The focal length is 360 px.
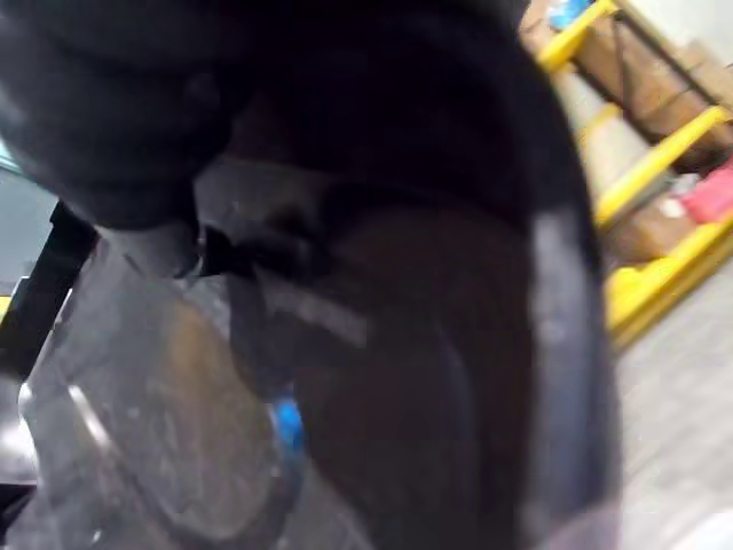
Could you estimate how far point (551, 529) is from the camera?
52 mm

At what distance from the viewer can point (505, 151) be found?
2.69 inches

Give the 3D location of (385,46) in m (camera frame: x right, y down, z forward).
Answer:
(0.007, -0.045, 0.066)

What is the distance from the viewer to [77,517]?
175mm

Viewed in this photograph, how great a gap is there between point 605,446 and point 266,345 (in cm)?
8.2

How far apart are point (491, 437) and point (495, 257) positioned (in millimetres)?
34

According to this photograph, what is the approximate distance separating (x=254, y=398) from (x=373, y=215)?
2.43 inches

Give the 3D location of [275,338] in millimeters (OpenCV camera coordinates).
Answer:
(-21, 13, 105)

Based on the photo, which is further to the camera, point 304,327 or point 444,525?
point 304,327

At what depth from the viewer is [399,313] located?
86 millimetres

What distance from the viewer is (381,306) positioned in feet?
0.29

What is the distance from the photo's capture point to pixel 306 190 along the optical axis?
105 millimetres

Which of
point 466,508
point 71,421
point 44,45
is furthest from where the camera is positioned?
point 71,421

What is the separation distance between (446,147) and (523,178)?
0.02 m

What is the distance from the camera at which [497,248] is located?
2.84 inches

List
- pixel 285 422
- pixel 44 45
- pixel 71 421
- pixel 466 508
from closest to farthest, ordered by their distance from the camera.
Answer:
pixel 44 45 → pixel 466 508 → pixel 285 422 → pixel 71 421

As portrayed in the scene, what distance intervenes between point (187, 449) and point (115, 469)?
5.0 centimetres

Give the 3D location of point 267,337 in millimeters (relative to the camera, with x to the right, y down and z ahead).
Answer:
(-24, 13, 107)

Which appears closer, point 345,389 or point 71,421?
point 345,389

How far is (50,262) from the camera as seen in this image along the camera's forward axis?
19.0cm

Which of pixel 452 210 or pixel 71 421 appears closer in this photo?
pixel 452 210

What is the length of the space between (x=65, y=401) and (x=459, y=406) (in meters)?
0.18

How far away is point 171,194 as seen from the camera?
81 millimetres
